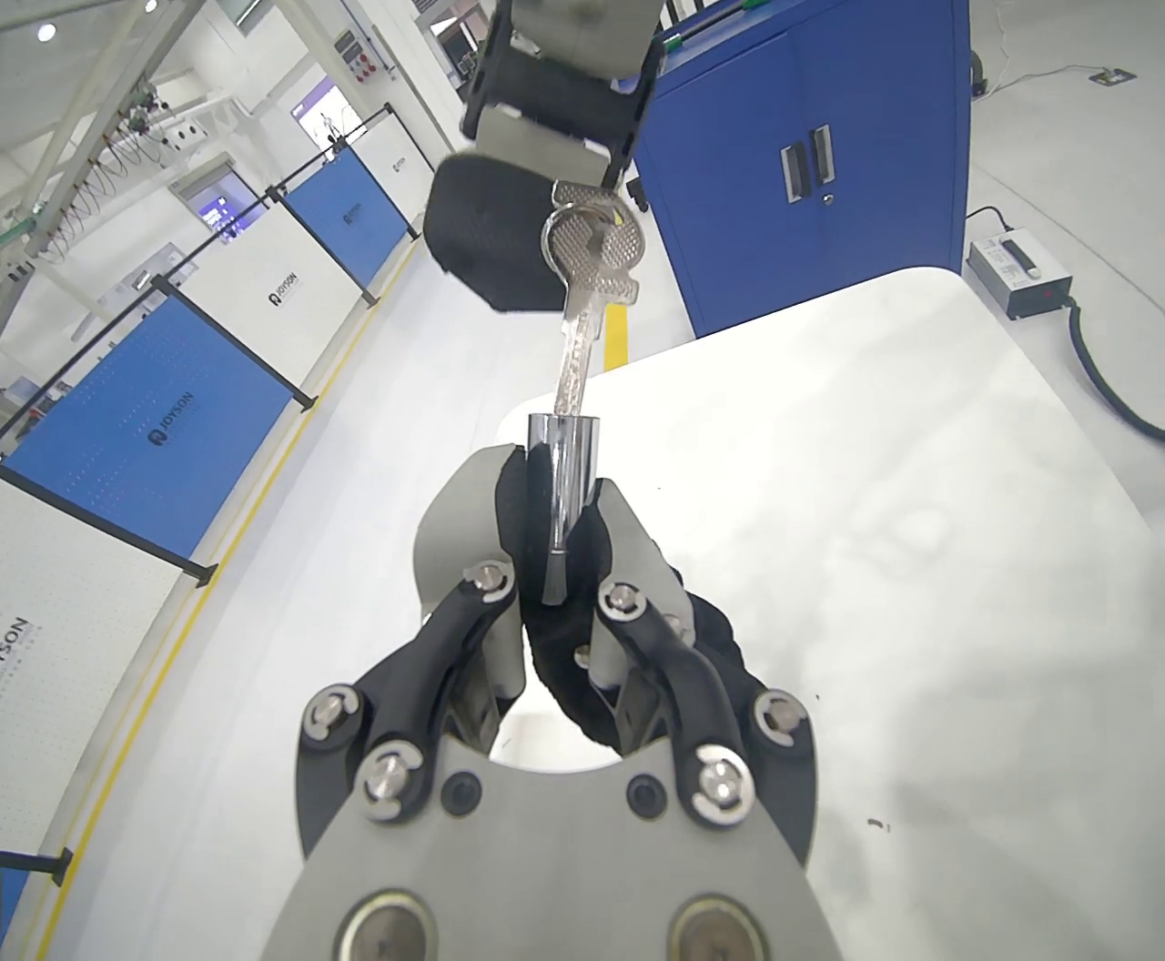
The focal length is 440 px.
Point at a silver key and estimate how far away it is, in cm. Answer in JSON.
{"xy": [592, 238], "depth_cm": 10.7}
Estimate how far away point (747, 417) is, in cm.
47.3
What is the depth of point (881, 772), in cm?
25.7
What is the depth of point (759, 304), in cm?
107.0
